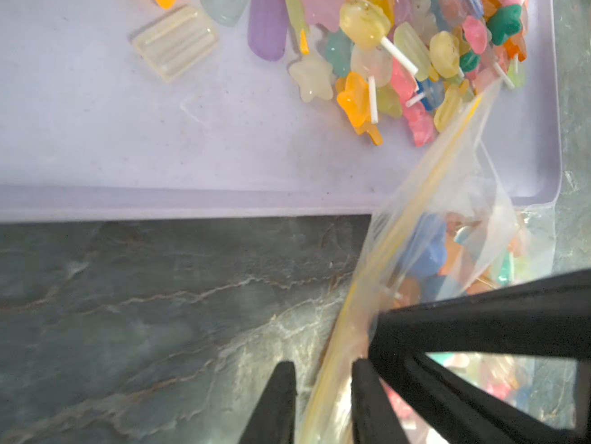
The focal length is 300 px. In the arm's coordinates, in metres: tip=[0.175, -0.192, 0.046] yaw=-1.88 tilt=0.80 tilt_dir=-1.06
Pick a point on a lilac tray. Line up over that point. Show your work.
Lilac tray: at (35, 126)
Where the gripper would land: (270, 347)
Offset right in the image ≈ -0.073 m
Offset up in the image ≈ 0.071 m
Image right, in the arm's axes = (cos(yaw), sin(yaw)) = (cos(-1.88), sin(-1.88)) = (-0.304, -0.953)
Image up, in the arm's axes = (-sin(yaw), cos(yaw)) = (0.953, -0.304)
Move = offset right × image right + offset up × image up = -0.073 × (-0.304, -0.953) + 0.071 × (0.953, -0.304) = (0.090, 0.048) m
New position = tip + move = (0.175, -0.192) + (0.090, 0.048) = (0.265, -0.144) m
Length of the move = √(0.090² + 0.048²) = 0.102 m
Lined up before moving (within 0.02 m)? 0.102 ≥ 0.02, so no
